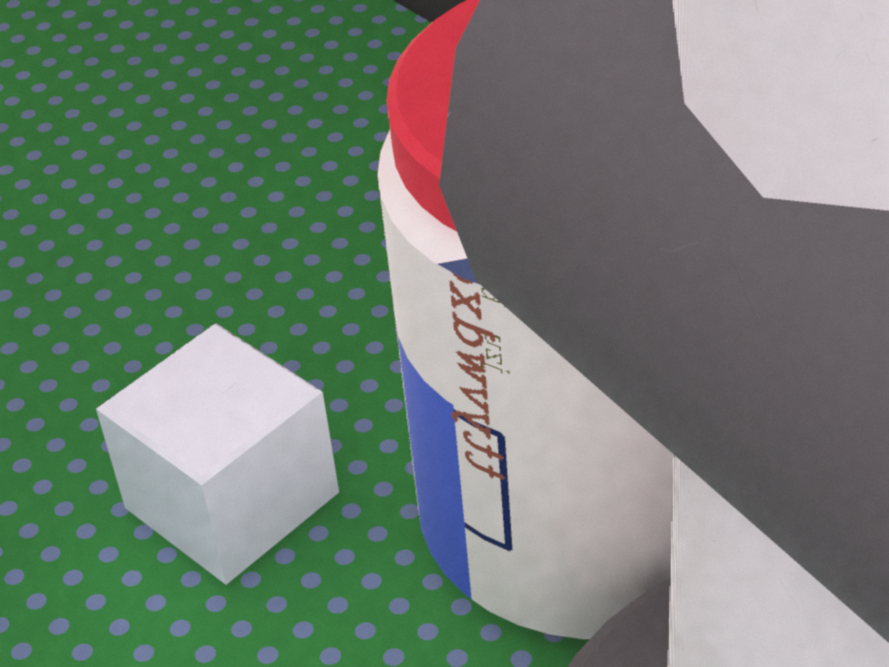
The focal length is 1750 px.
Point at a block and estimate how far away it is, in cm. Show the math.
Location: (220, 451)
Edge pixels: (155, 367), (290, 531)
Apparent span = √((290 − 155)² + (531 − 367)²) = 212 px
Physical span ≈ 5.1 cm
Distance = focal length × physical span ÷ apparent span = 1750 × 5.1 ÷ 212 = 42.1 cm
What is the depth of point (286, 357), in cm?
47.4
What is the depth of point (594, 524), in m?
0.365
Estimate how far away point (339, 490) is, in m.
0.437
